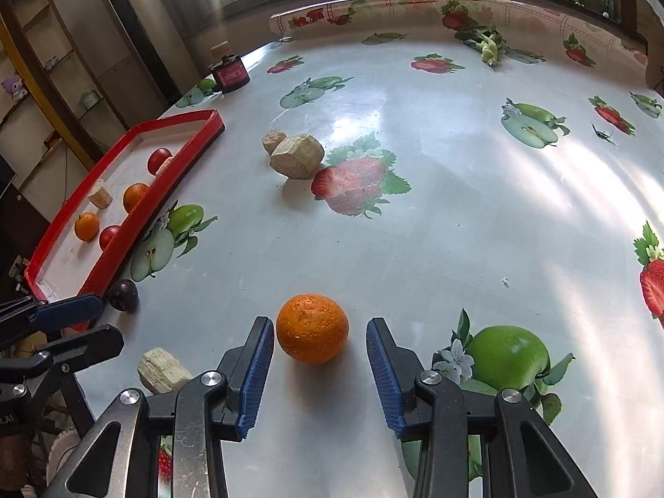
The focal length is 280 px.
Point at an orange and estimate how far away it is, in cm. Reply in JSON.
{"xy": [313, 329], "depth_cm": 12.0}
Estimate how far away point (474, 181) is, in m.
0.178
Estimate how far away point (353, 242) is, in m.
0.177
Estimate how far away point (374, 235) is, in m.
0.176
